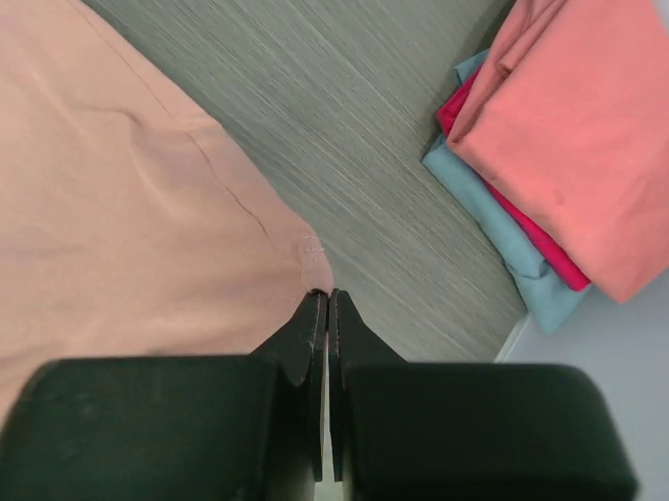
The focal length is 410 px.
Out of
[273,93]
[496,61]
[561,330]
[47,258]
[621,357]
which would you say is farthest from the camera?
[561,330]

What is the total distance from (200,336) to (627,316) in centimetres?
42.0

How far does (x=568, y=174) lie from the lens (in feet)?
1.091

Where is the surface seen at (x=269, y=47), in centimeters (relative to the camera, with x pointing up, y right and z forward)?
(15.1, -5.0, 30.2)

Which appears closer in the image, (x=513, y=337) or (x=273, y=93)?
(x=273, y=93)

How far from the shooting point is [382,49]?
0.340 metres

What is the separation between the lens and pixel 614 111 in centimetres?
34.2

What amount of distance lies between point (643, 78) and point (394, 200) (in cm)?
23.8

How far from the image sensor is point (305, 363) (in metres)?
0.080

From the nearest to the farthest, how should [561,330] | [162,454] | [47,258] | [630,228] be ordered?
1. [162,454]
2. [47,258]
3. [630,228]
4. [561,330]

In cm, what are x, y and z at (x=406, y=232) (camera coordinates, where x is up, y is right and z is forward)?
(1.6, 6.3, 36.7)

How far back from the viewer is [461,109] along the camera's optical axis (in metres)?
0.343

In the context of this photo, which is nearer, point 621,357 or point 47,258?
point 47,258

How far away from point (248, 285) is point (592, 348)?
376 millimetres

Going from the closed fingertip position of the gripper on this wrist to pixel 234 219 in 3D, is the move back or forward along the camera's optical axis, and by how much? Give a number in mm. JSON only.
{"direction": "forward", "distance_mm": 93}

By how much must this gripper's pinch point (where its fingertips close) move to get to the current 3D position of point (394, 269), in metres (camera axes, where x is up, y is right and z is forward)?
(0.000, 0.055, 0.216)

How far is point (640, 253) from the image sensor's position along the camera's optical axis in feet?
1.213

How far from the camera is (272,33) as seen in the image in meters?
0.302

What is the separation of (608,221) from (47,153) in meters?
0.417

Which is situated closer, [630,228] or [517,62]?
[517,62]

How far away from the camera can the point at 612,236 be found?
356 mm

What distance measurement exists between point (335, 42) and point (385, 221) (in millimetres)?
151

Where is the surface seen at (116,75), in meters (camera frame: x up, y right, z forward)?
(0.105, -0.132, 0.244)

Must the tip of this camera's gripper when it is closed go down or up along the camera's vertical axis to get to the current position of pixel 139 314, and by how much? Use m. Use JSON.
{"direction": "down", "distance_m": 0.021}

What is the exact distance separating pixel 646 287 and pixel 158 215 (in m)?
0.469

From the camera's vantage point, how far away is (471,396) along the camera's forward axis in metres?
0.033

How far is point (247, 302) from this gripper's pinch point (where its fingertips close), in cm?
11.5
